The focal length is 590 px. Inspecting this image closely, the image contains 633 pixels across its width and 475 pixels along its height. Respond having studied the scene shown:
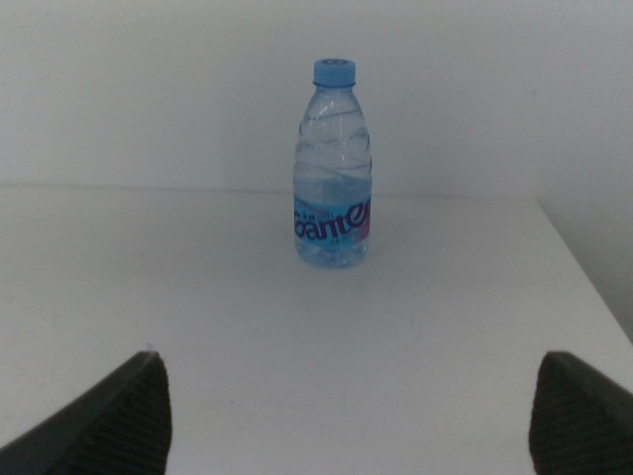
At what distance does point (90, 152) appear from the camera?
635mm

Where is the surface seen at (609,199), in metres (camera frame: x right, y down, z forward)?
(0.316, -0.041, 0.649)

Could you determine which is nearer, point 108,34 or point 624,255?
point 108,34

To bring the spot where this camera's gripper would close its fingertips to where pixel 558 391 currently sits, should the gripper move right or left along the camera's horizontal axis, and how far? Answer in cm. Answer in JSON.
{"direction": "right", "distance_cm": 3.6}

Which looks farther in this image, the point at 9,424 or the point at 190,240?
the point at 190,240

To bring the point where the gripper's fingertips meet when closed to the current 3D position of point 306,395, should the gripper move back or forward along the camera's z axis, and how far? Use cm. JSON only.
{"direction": "forward", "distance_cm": 25.5}

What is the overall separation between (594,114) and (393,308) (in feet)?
1.036

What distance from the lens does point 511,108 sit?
23.78 inches

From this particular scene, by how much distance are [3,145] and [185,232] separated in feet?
0.779

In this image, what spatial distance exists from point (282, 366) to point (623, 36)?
448 mm

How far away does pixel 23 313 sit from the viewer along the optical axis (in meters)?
0.441

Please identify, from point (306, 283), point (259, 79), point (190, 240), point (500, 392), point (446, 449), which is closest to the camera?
point (446, 449)

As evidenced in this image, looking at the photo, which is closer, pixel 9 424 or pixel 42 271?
pixel 9 424

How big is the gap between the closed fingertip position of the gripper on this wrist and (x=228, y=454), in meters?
0.235

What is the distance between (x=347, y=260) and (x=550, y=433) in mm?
404

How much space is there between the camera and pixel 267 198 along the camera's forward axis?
64.4 cm

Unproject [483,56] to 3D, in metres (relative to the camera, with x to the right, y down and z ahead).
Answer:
(0.161, -0.175, 0.579)

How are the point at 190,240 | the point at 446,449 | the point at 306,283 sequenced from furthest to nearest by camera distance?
the point at 190,240 > the point at 306,283 > the point at 446,449

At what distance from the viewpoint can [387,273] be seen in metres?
0.511

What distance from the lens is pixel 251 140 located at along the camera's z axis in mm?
625

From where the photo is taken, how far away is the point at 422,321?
45.0 cm

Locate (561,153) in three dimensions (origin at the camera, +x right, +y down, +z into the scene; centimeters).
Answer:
(25.5, -8.7, 62.5)

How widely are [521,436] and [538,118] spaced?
1.199ft

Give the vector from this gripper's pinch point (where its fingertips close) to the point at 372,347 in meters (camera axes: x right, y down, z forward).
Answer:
(0.033, 0.045, 0.301)

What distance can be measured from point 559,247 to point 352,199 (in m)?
0.215

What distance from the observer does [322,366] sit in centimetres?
40.0

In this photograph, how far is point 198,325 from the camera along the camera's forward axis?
1.429 feet
